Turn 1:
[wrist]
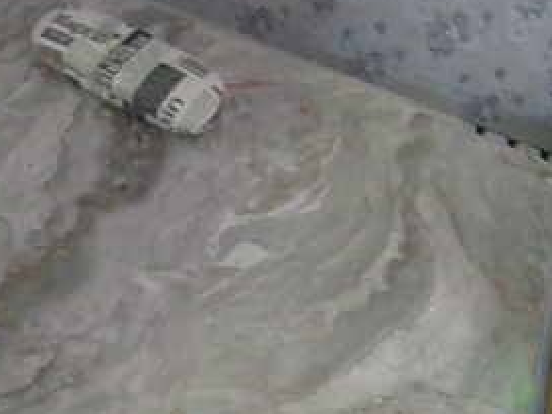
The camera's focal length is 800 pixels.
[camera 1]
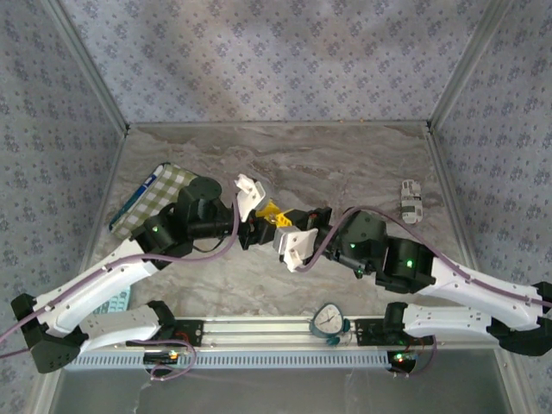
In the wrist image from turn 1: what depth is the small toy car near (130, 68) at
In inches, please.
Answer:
Maybe 23.4 inches.
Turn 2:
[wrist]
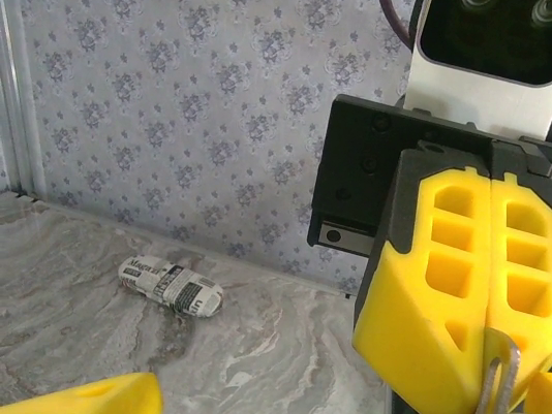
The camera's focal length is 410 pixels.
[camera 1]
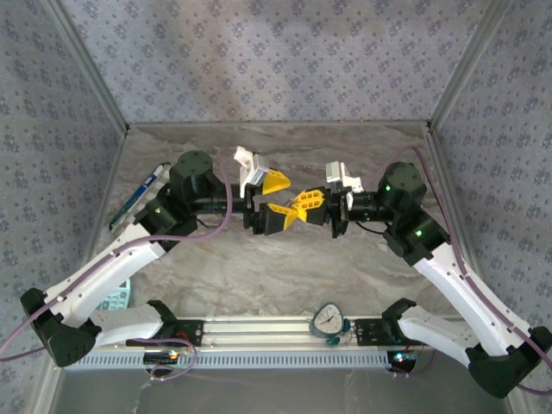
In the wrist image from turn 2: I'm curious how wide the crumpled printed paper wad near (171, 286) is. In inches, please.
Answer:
Just about 2.4 inches.
